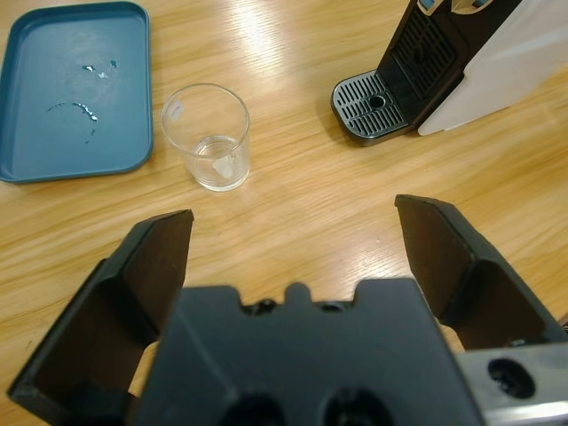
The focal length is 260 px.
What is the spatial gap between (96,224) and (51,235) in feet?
0.144

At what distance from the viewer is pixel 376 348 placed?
1.78 inches

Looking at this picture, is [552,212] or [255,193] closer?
[255,193]

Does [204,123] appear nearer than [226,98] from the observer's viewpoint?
No

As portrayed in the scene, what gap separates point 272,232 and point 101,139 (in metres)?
0.214

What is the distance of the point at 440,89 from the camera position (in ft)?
0.845

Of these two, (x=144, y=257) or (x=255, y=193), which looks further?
(x=255, y=193)

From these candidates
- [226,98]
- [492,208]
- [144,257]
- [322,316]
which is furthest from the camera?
[492,208]

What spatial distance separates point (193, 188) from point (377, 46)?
12.65 inches

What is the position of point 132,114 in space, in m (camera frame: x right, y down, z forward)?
(-0.180, -0.133, 0.301)

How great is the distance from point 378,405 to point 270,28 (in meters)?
0.437

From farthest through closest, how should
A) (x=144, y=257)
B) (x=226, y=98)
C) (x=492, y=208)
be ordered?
(x=492, y=208) → (x=226, y=98) → (x=144, y=257)

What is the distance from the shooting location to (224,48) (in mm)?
340

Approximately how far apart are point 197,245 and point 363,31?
1.220 feet

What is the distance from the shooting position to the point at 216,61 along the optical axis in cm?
33.4

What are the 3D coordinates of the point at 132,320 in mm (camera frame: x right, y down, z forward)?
(-48, 28, 80)

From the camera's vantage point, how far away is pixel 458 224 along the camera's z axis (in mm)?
84

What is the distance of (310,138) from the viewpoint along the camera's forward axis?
32.2 centimetres

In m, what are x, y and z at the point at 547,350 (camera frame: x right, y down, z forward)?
(0.049, 0.023, 0.048)

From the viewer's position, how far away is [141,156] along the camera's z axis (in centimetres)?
29.0

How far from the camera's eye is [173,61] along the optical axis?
0.327m

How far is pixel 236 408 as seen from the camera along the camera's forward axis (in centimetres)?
4.0

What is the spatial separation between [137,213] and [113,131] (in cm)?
10.0
